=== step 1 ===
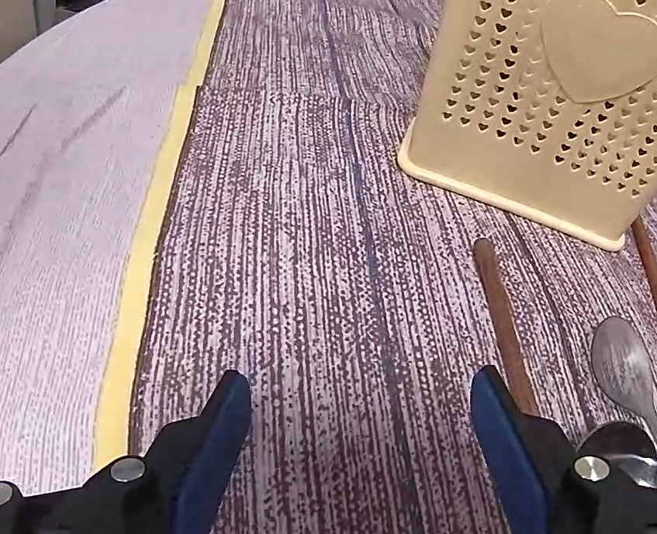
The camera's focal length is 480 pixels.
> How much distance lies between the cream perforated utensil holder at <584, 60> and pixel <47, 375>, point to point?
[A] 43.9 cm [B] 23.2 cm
B
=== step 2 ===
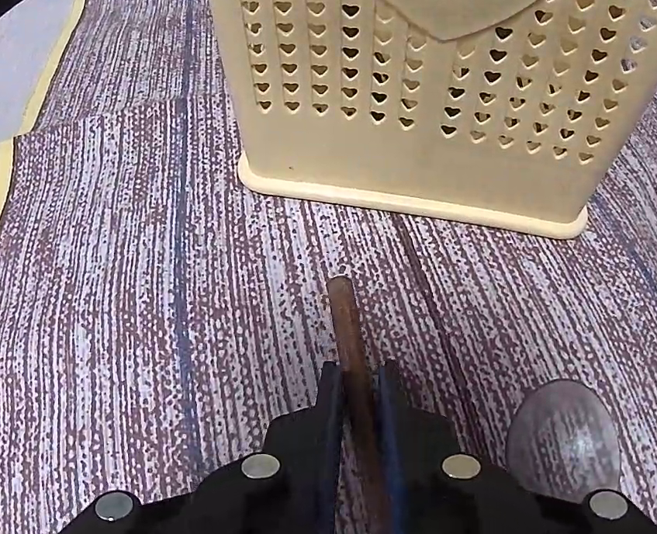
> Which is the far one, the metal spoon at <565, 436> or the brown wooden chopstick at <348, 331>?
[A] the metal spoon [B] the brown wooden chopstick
B
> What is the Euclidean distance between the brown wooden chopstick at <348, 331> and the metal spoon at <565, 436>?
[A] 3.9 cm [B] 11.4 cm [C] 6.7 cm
C
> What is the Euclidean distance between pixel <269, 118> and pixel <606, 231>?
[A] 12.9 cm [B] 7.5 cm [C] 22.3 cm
A
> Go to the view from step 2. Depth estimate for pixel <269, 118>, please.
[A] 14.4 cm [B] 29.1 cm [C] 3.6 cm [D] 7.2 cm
A
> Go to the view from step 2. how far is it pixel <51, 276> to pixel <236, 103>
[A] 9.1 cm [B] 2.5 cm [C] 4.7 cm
A
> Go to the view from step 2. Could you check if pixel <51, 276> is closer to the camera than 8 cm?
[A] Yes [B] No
B
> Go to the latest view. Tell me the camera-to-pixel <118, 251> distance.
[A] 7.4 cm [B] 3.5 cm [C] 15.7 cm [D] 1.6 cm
C
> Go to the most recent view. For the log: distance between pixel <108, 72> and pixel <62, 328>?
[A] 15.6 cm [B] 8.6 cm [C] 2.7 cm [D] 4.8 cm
A
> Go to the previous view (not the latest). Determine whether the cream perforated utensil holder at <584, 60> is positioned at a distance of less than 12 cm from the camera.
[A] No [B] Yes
A
